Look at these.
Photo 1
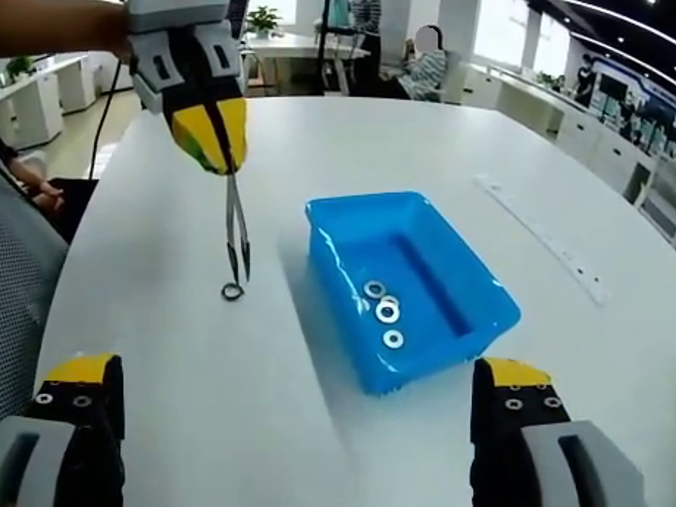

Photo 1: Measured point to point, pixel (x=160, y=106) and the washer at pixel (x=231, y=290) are 15.6 cm apart.
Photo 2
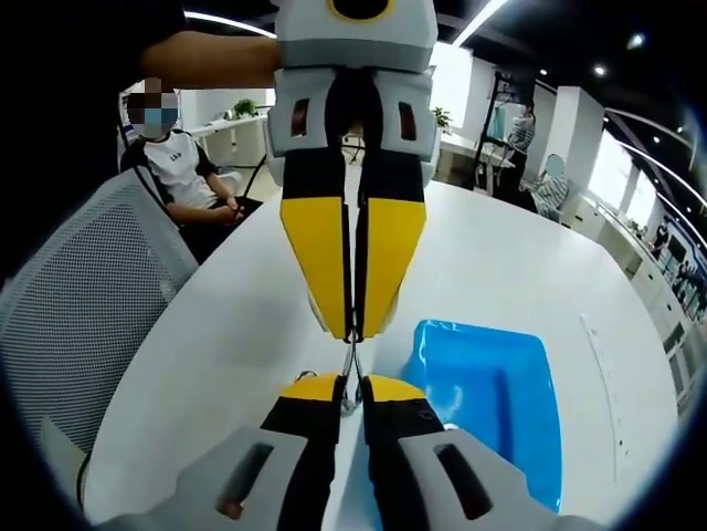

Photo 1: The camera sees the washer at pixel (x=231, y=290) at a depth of 24.9 cm.
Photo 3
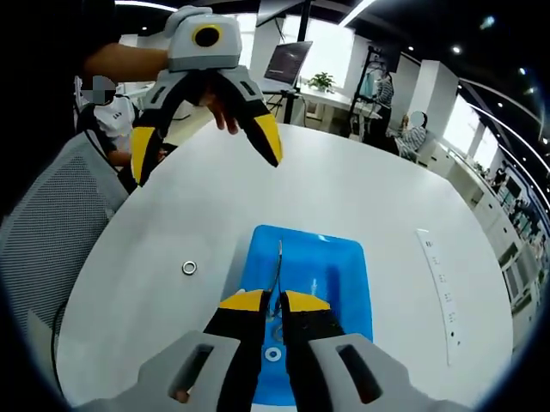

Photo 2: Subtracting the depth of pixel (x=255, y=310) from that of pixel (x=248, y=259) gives 5.7 cm.
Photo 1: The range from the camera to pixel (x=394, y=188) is 41.4 cm.
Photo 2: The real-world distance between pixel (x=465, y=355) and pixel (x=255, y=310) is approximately 20.0 cm.
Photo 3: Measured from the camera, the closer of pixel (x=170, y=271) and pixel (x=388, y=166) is pixel (x=170, y=271).
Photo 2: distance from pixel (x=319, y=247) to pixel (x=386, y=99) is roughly 7.8 cm
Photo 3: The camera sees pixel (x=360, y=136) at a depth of 188.7 cm.
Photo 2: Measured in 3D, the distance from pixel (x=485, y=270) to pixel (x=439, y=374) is 19.5 cm.
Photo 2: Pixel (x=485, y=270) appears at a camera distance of 30.6 cm.
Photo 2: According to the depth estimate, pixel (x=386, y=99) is 8.6 cm from the camera.
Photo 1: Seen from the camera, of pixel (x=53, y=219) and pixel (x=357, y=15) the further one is pixel (x=357, y=15).
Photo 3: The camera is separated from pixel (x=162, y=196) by 26.8 cm.
